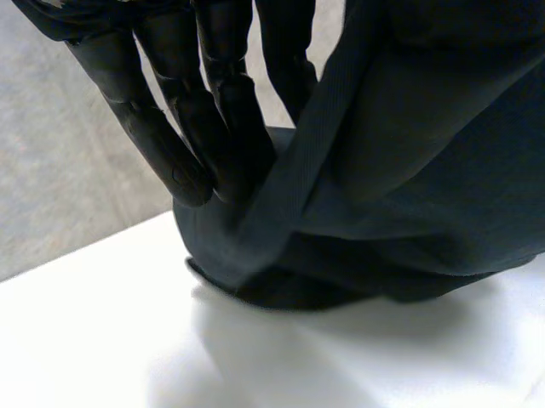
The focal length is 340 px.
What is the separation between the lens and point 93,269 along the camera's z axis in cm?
42.6

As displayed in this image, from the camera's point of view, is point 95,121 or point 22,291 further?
point 95,121

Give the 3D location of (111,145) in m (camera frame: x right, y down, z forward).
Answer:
(-0.258, -0.098, 0.531)

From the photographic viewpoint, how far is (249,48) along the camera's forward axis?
630 mm

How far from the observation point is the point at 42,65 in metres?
0.47

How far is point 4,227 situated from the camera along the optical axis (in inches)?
18.53

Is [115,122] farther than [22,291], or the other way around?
[115,122]

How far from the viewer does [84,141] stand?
50.9 centimetres

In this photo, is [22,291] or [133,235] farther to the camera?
[133,235]

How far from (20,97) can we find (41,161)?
9.0 cm

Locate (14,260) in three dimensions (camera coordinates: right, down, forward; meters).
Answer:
(-0.377, 0.078, 0.481)

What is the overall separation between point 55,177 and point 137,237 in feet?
0.50

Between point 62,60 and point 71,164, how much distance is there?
150 millimetres

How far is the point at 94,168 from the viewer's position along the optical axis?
52.2 cm

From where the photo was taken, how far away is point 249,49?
631 millimetres

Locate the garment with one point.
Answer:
(409,170)

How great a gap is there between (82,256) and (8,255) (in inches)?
4.06

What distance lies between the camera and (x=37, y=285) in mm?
424
